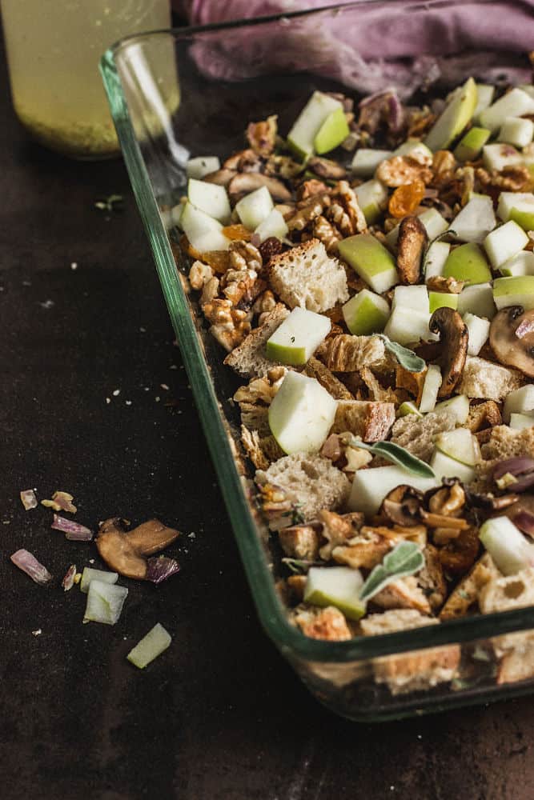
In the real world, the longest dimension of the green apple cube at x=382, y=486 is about 3.0 cm.
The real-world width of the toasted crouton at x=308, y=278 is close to 2.7 cm.
